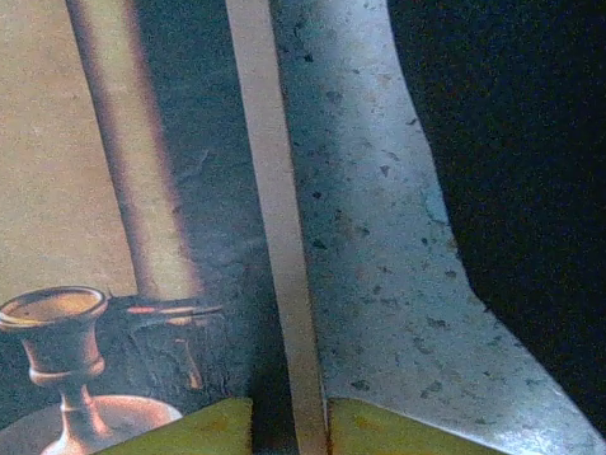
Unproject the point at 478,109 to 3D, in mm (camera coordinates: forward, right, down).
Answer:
(79, 27, -18)

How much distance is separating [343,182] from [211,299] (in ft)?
0.10

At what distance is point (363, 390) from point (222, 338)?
3.2 cm

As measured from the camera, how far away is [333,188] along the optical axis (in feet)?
0.29

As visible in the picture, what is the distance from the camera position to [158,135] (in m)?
0.08

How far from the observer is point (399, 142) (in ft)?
0.28

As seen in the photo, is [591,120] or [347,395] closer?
[591,120]

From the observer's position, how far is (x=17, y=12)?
3.01 inches

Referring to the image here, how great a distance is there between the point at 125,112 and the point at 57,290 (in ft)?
0.12

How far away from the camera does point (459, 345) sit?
0.09 m

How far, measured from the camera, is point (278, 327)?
0.08 m

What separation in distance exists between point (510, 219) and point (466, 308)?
0.02 metres

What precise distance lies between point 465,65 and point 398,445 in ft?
0.19

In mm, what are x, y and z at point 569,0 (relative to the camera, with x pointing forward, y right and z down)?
(72, 38, -32)

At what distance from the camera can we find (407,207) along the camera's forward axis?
0.284 ft

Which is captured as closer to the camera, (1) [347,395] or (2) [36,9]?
(2) [36,9]

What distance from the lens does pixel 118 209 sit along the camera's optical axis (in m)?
0.08

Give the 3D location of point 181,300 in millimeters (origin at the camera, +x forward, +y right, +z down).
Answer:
(86, -21, 13)

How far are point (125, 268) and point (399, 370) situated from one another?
0.179 ft

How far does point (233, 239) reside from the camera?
8.1 centimetres
